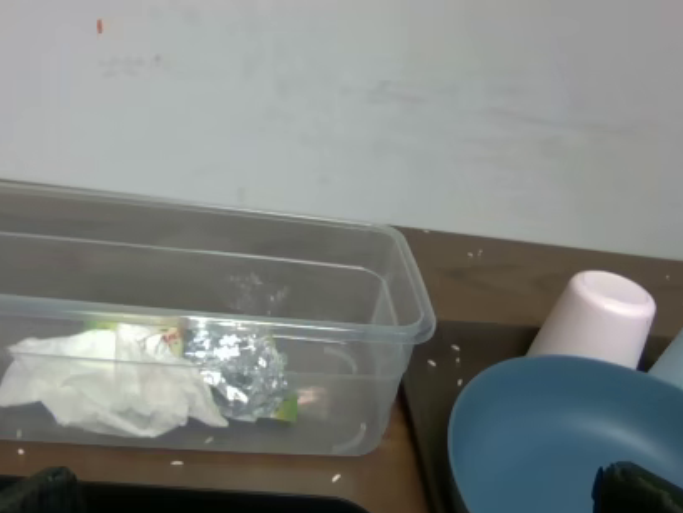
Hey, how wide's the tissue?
9.6cm
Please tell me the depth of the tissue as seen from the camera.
26.9cm
